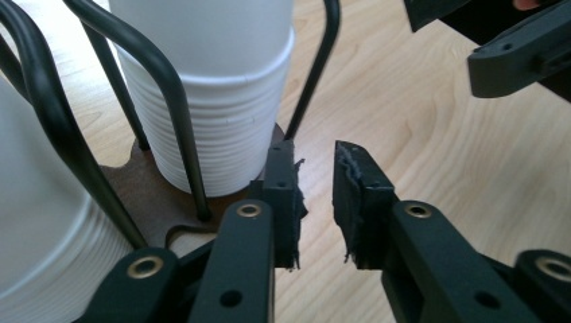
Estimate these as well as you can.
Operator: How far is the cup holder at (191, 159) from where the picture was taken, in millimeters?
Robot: 121 mm.
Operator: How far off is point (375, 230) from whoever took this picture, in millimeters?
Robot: Depth: 80 mm.
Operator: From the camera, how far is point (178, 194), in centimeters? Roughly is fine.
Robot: It's about 18 cm away.
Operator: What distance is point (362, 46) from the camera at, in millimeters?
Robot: Maybe 324 mm.
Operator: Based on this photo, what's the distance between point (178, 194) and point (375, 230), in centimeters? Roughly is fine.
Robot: The distance is about 14 cm.
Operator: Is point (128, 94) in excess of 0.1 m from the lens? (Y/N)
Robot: Y
